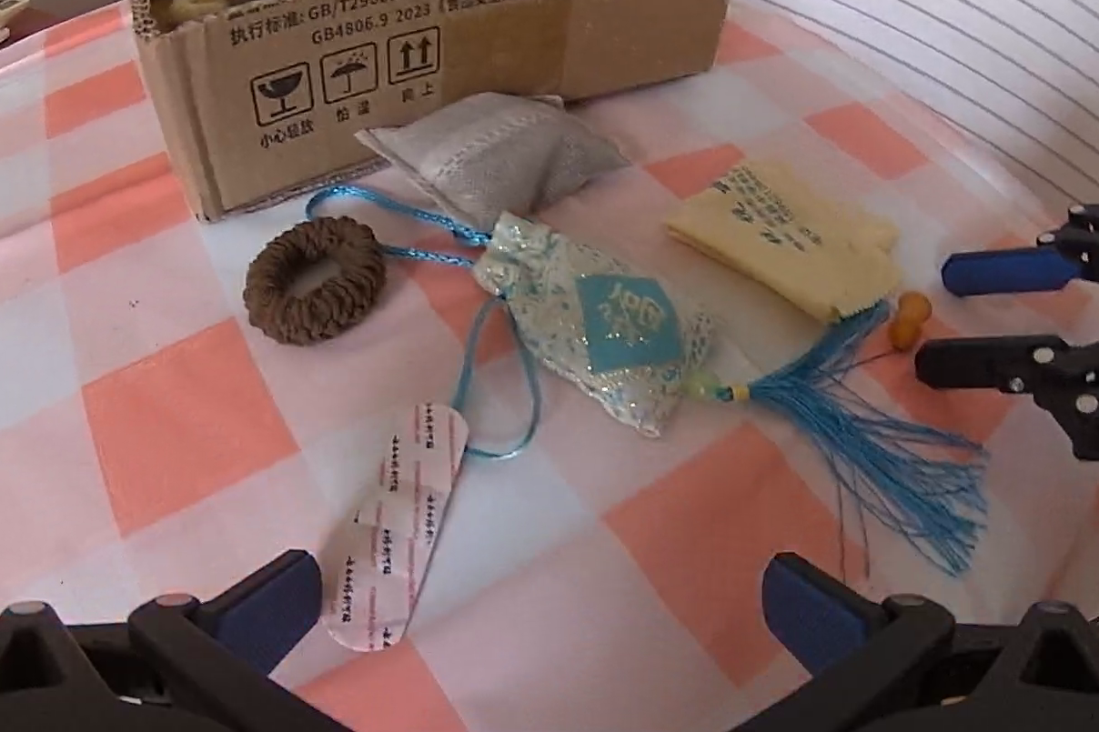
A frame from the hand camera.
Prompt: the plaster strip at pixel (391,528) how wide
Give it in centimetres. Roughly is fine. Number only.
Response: 2

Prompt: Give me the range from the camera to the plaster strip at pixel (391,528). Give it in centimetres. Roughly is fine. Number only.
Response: 16

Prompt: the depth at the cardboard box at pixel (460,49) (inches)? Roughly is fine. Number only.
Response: 9

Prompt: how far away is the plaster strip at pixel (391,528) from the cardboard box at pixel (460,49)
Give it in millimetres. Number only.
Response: 169

